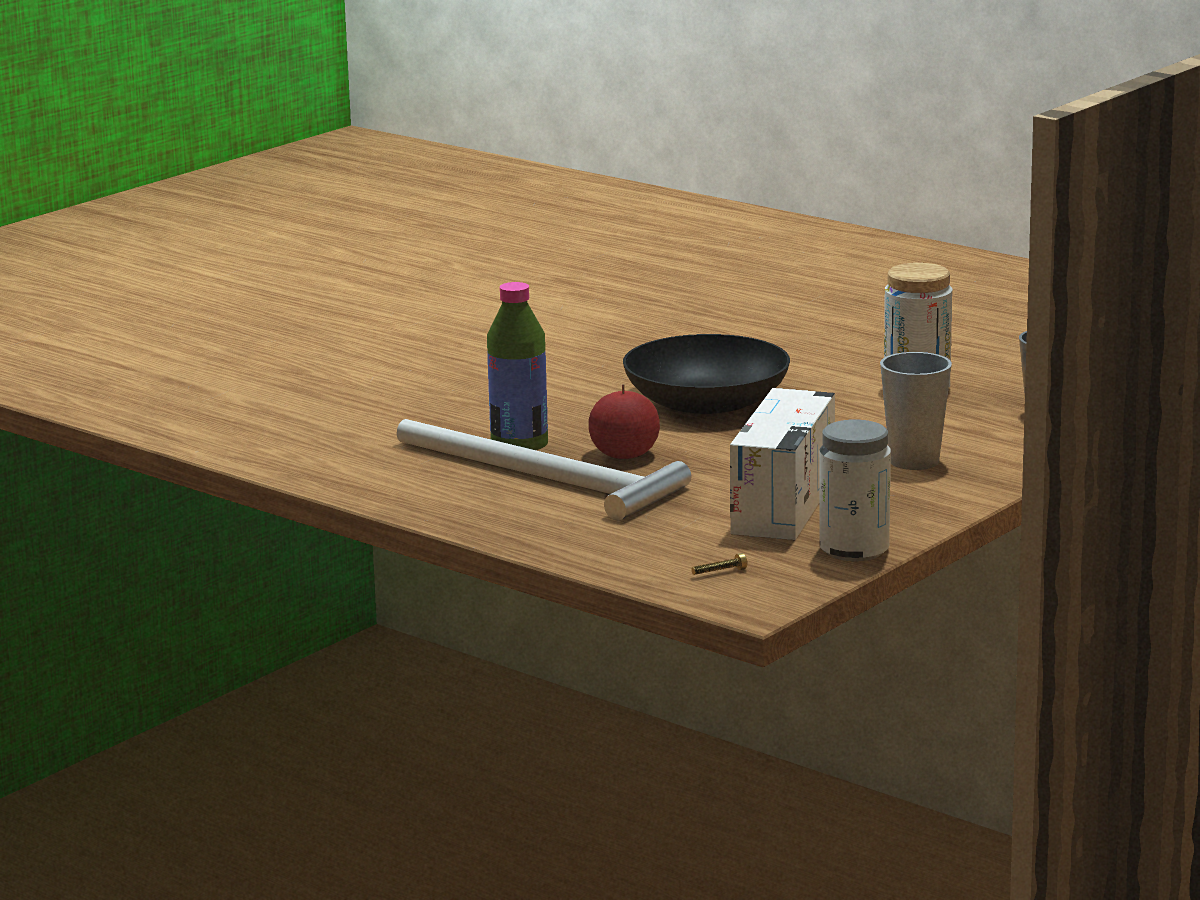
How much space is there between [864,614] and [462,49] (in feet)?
3.196

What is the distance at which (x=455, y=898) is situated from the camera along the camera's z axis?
3.840 m

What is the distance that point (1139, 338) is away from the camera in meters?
2.450

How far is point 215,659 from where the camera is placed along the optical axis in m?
4.407

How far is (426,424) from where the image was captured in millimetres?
3095

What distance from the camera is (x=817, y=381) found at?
3.273 metres

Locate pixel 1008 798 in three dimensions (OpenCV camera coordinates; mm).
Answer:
(539, 460, 3953)

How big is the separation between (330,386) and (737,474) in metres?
0.632

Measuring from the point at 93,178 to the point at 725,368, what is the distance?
1150 mm

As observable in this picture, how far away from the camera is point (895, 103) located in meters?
3.754

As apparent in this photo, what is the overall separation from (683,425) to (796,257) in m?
0.624

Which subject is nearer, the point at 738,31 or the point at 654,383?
the point at 654,383

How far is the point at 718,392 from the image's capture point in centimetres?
312.3

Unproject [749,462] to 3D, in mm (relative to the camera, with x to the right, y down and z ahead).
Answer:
(141, 12, 2828)

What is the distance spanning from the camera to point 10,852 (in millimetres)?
3984

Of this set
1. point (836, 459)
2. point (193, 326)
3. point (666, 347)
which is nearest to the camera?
point (836, 459)

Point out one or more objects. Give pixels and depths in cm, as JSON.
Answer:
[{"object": "bottle", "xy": [517, 372], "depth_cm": 305.3}, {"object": "hammer", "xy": [554, 467], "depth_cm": 298.8}]
